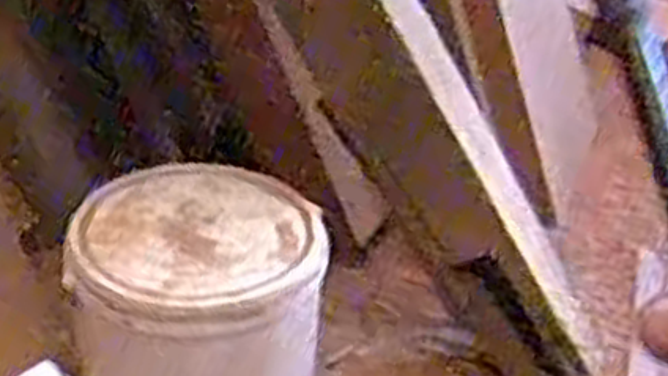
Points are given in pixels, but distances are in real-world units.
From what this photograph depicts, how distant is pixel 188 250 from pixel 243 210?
0.064 metres

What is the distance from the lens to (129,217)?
87.5cm

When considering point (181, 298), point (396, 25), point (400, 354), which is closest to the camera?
point (181, 298)

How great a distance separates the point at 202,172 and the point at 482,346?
282 millimetres

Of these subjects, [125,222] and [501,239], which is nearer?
[125,222]

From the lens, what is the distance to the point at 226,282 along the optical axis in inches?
32.01

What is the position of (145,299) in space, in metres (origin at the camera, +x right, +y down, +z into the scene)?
(-0.124, 0.074, 0.799)

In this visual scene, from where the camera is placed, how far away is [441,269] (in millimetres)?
1005

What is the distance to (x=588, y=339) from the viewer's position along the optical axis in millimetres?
1008

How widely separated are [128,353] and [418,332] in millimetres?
301

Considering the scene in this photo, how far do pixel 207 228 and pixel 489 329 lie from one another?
0.274 m

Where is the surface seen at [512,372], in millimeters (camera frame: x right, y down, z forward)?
(149, 154, 1028)

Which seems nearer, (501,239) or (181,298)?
(181,298)

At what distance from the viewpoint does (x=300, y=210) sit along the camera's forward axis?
897 millimetres

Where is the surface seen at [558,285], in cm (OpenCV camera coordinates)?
(18.3, 8.0, 100.8)

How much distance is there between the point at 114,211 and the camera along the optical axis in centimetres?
87.9

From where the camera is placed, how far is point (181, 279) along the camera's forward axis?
81.3cm

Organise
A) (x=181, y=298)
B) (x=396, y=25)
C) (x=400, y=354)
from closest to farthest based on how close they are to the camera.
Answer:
(x=181, y=298)
(x=396, y=25)
(x=400, y=354)

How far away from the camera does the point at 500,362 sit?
102.3 centimetres

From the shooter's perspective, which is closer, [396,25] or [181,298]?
[181,298]

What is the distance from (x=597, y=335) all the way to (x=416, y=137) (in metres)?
0.231

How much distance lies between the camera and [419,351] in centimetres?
109.6

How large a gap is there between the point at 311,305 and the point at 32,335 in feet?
0.821
